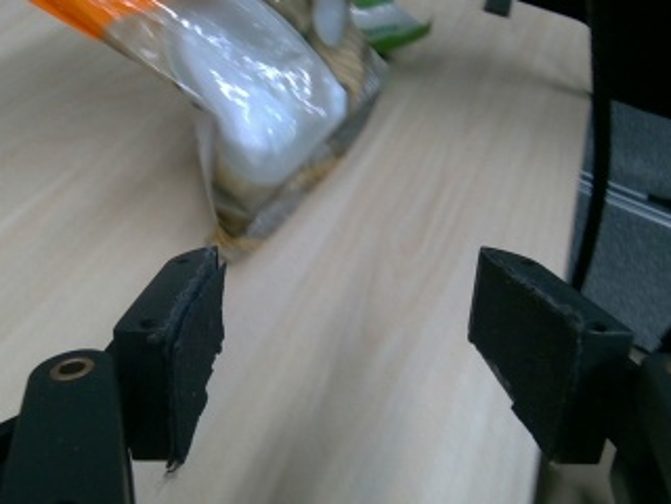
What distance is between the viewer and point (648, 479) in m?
0.065

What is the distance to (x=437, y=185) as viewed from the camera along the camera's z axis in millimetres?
238

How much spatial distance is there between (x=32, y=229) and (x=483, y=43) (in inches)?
12.33

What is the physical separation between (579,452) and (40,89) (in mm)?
282

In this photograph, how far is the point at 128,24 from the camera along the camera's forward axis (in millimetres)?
161

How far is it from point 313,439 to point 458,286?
0.091m

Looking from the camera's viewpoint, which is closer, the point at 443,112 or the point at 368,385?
the point at 368,385

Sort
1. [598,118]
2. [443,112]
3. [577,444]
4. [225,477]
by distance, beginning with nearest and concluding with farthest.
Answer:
[577,444] → [225,477] → [443,112] → [598,118]

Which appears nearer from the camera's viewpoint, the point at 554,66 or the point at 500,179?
the point at 500,179

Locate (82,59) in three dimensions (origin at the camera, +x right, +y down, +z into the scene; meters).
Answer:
(-0.148, -0.112, 0.256)

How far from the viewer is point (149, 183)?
0.209 metres

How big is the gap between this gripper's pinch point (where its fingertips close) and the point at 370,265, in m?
0.088

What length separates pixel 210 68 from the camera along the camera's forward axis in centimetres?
17.1

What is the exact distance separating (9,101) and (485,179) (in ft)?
0.833

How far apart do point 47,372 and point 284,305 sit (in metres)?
0.122

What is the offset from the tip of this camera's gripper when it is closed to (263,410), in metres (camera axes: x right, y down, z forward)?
(-0.028, 0.048, 0.043)

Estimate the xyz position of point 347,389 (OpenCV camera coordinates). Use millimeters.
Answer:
(4, 50, 167)

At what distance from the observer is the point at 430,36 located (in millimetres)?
330

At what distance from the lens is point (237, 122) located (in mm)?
172

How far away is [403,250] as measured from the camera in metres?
0.209

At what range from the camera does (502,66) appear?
0.320 meters

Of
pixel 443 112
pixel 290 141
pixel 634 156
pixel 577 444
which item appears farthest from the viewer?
pixel 634 156

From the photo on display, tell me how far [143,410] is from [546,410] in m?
0.067

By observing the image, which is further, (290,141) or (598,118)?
(598,118)

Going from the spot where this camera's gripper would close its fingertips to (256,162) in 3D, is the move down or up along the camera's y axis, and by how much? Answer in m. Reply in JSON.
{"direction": "up", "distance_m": 0.042}

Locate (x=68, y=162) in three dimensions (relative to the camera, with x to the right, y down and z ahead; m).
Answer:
(-0.127, -0.042, 0.209)

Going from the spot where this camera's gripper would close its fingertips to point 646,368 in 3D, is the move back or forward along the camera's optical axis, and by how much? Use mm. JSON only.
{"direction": "back", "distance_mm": 45}
